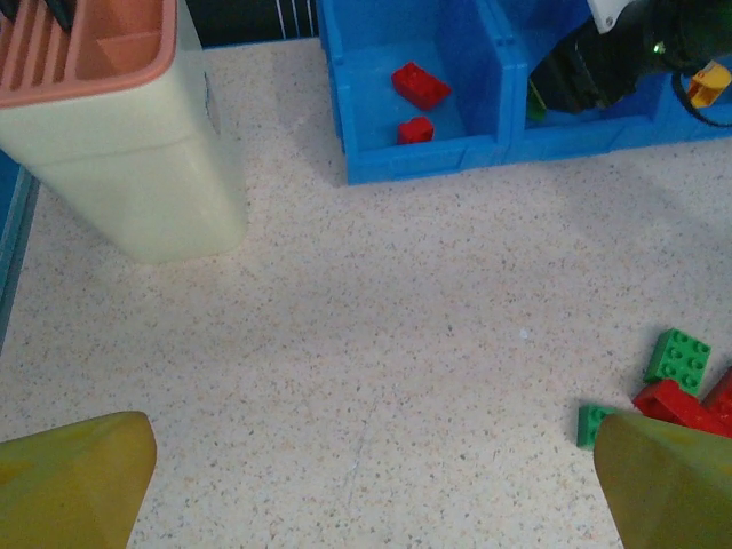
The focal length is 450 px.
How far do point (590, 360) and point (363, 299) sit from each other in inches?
7.92

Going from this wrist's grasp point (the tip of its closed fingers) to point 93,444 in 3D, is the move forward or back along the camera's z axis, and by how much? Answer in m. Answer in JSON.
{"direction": "back", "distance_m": 0.018}

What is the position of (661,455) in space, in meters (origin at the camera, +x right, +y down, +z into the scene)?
(0.049, 0.030, 0.073)

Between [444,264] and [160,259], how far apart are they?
265mm

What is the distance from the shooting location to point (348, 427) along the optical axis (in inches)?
13.95

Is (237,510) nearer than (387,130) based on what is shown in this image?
Yes

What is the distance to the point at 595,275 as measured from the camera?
0.409 m

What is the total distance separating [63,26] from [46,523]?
306 mm

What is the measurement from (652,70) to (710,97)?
0.219 meters

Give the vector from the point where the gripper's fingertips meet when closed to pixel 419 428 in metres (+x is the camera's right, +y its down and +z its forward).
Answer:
(0.041, 0.088, 0.260)

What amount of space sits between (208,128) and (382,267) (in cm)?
18.9

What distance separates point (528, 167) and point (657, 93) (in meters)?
0.126

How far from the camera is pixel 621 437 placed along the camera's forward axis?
84 mm

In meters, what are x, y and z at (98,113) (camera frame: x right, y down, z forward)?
(-0.155, -0.093, 0.256)

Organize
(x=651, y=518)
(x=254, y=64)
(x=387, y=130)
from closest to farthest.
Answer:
(x=651, y=518)
(x=387, y=130)
(x=254, y=64)

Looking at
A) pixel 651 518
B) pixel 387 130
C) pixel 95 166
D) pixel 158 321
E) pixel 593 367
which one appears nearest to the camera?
pixel 651 518

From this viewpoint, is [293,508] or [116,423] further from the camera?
[293,508]

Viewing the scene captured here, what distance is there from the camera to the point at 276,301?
404mm

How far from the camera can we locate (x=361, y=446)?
348 millimetres

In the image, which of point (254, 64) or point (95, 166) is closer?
point (95, 166)

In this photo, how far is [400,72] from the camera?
498 mm

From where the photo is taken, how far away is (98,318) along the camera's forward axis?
0.399 metres

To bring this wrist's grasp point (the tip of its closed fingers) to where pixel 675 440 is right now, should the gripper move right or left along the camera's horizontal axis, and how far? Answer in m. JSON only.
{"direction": "right", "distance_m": 0.052}

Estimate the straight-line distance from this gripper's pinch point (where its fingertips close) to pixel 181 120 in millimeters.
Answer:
259

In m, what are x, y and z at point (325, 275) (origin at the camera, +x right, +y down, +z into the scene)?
(-0.038, 0.001, 0.414)

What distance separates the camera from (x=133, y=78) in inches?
9.67

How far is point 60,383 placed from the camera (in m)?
0.373
